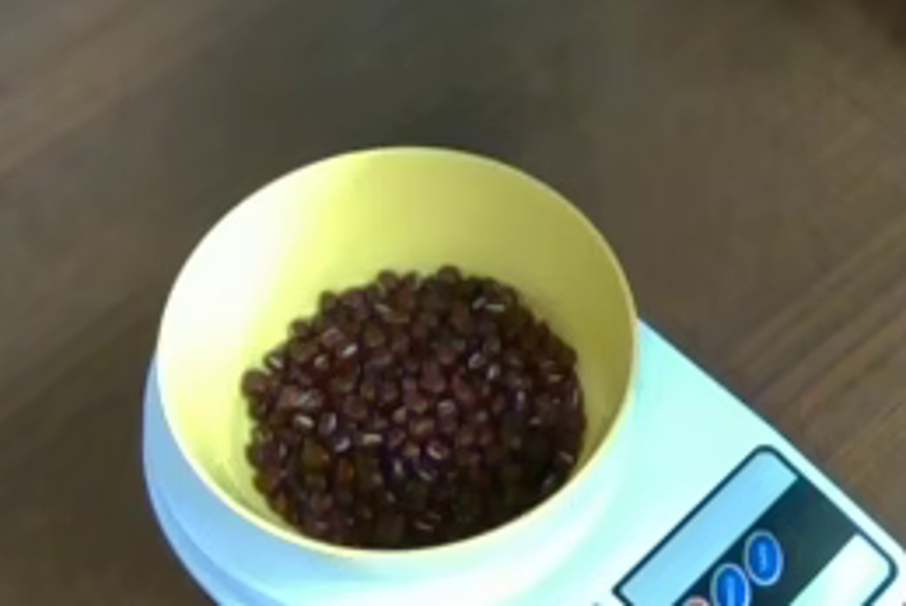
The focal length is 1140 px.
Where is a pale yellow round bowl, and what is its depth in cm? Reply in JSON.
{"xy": [386, 208], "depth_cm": 32.1}
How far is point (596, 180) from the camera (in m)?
0.416
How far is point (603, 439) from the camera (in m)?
0.287
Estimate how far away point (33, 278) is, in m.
0.391
